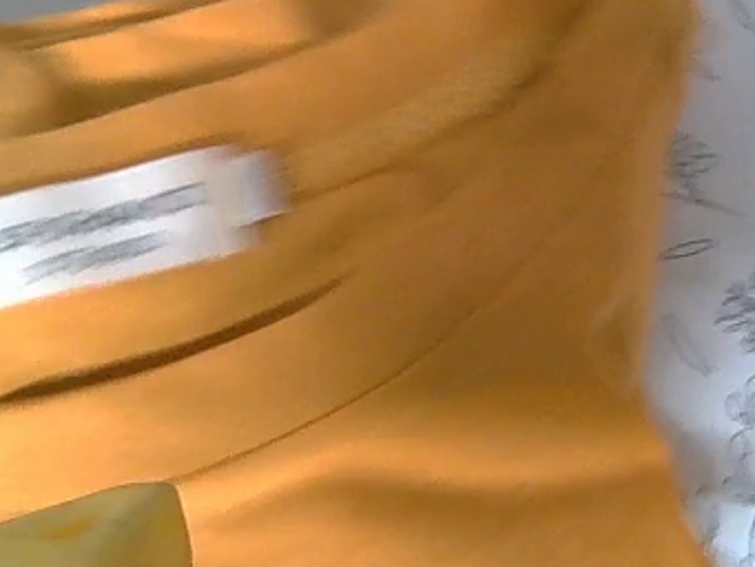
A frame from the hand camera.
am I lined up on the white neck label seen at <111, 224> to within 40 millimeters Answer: No.
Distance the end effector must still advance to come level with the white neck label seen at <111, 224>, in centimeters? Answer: 4.1
